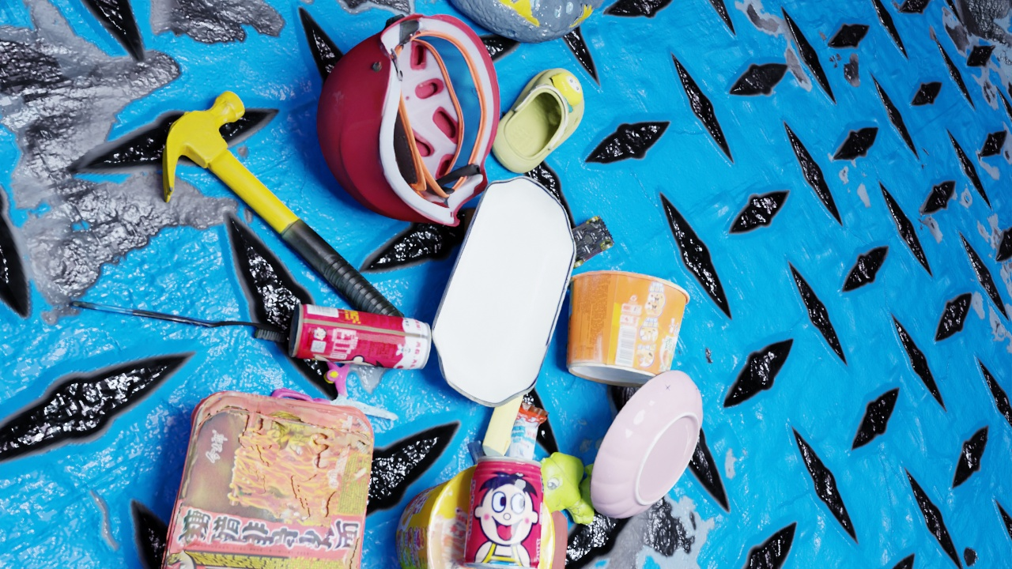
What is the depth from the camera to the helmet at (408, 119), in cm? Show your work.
Edge pixels: (414, 13), (414, 222)
Physical size parallel to the image plane: about 22.9 cm
Size in the image = 222 - 13 = 209 px
Focal length: about 730 px
Distance = focal length * physical size / size in the image = 730 * 22.9 / 209 = 80.0 cm
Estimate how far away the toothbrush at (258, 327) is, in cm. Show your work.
Edge pixels: (70, 301), (287, 338)
Physical size parallel to the image plane: about 20.6 cm
Size in the image = sqrt((287 - 70)^2 + (338 - 301)^2) = 220 px
Distance = focal length * physical size / size in the image = 730 * 20.6 / 220 = 68.4 cm
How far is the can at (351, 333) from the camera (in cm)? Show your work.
Edge pixels: (291, 330), (430, 345)
Physical size parallel to the image plane: about 14.1 cm
Size in the image = sqrt((430 - 291)^2 + (345 - 330)^2) = 140 px
Distance = focal length * physical size / size in the image = 730 * 14.1 / 140 = 73.5 cm
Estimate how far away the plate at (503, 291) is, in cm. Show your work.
Edge pixels: (543, 185), (467, 397)
Physical size parallel to the image plane: about 25.7 cm
Size in the image = sqrt((543 - 467)^2 + (397 - 185)^2) = 225 px
Distance = focal length * physical size / size in the image = 730 * 25.7 / 225 = 83.4 cm
